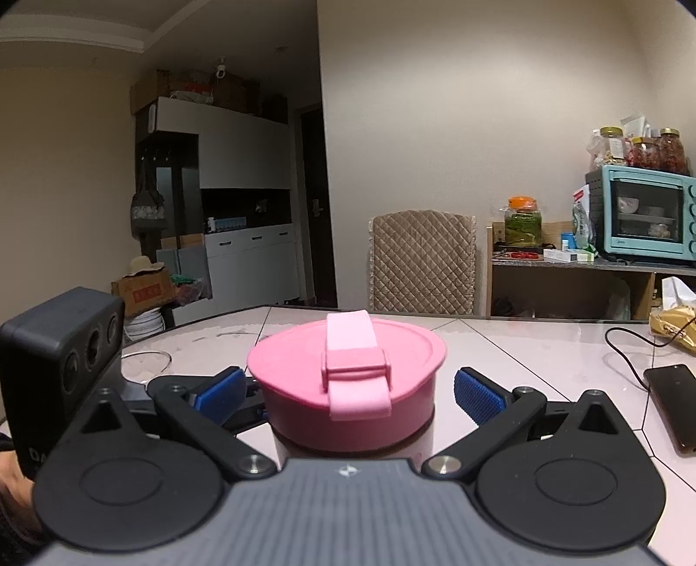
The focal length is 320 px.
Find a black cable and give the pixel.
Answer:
(621, 353)

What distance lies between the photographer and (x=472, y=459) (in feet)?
0.176

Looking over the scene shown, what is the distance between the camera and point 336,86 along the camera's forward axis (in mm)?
1330

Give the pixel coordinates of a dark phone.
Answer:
[674, 405]

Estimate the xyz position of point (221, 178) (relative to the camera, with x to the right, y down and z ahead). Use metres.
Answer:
(-1.014, -0.916, 2.331)

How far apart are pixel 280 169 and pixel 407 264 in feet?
7.357

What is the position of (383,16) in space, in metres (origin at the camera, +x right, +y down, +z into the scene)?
(0.165, -1.324, 1.120)

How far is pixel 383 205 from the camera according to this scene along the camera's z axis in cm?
138.7

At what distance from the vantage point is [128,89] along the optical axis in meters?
1.673

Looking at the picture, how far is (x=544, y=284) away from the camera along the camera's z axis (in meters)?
1.051

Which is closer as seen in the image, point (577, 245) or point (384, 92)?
point (577, 245)

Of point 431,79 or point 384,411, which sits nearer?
point 384,411

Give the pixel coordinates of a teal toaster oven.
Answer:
(644,212)

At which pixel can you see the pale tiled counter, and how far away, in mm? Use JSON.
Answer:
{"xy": [543, 348], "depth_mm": 415}

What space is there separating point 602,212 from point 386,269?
0.844m

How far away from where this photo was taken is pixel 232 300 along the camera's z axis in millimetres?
2462

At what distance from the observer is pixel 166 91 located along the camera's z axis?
1693 millimetres

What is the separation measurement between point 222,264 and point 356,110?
5.177 ft

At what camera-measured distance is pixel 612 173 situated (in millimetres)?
708

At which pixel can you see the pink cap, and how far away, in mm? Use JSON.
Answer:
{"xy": [348, 374], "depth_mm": 106}

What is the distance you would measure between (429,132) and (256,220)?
2.176 m

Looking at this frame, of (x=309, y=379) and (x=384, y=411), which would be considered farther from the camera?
(x=309, y=379)

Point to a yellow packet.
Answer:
[674,325]
